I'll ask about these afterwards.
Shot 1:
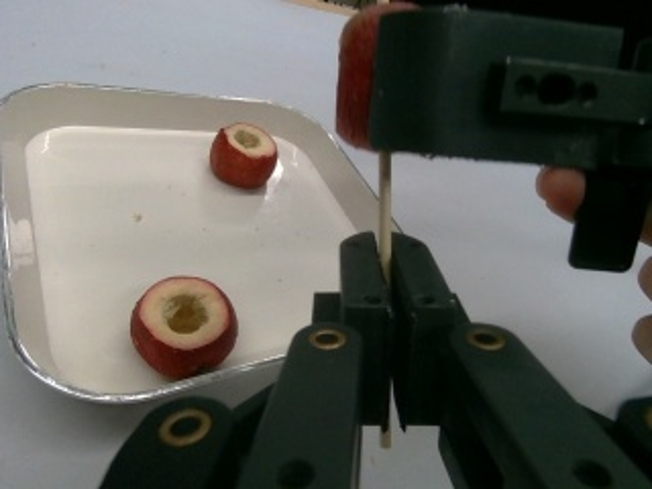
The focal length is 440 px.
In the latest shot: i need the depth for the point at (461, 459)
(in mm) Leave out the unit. 66
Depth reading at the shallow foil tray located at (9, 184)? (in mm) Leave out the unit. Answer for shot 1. 154
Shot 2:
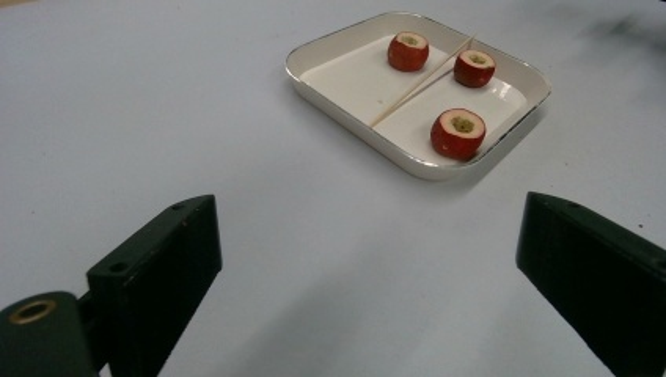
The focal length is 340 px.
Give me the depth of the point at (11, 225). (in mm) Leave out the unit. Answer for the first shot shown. 140
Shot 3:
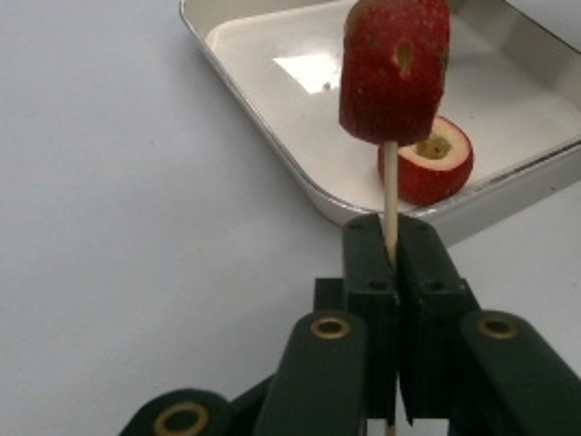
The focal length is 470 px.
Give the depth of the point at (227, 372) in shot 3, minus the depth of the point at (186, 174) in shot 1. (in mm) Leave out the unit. -84
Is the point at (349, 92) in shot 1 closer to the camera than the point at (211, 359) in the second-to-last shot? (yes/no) yes
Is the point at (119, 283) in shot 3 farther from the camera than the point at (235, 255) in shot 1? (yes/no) no
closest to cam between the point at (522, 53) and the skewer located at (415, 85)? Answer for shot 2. skewer located at (415, 85)
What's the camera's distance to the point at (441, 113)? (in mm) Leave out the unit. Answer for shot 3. 189
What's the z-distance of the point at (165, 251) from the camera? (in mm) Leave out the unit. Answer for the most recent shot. 143
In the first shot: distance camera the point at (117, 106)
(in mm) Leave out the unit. 206
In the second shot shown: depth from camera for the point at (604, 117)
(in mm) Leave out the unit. 250
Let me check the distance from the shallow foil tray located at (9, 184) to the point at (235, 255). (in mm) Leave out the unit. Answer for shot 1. 82
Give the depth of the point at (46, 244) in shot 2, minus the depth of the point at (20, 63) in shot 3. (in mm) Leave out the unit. -42
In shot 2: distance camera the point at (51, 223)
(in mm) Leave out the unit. 161
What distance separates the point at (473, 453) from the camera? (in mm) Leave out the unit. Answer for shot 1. 64
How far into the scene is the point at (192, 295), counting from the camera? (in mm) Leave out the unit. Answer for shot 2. 80
